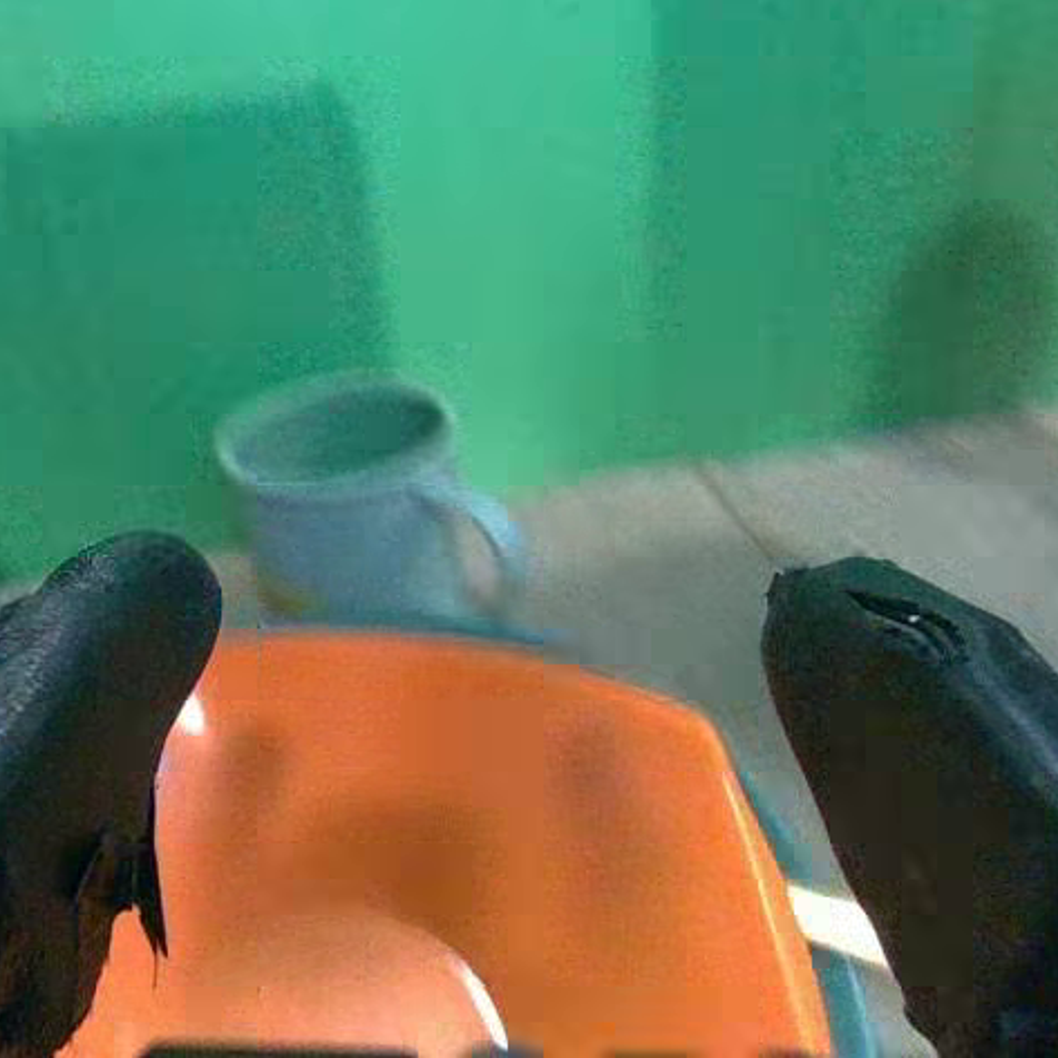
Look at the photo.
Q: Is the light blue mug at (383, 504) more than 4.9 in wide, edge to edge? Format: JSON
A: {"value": false}
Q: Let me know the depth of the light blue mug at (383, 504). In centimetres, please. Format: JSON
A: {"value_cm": 28.7}
